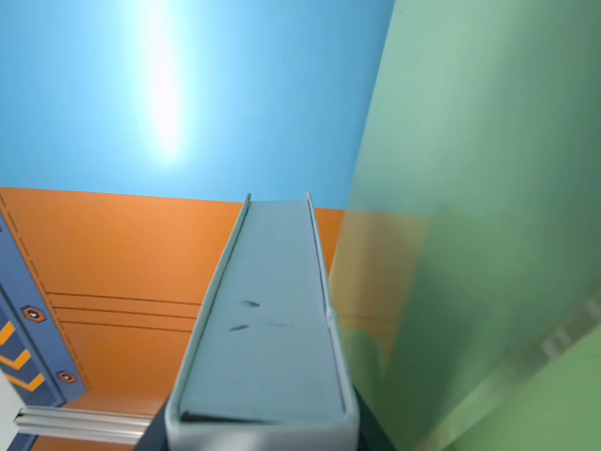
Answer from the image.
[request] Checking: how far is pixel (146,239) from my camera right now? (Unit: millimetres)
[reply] Looks like 466 mm.
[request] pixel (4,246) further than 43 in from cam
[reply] No.
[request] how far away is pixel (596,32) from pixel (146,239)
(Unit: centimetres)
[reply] Just about 49.3 cm.
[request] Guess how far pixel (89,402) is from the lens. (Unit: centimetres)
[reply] That's 73.4 cm.
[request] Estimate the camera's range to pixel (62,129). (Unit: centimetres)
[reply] The depth is 36.6 cm.
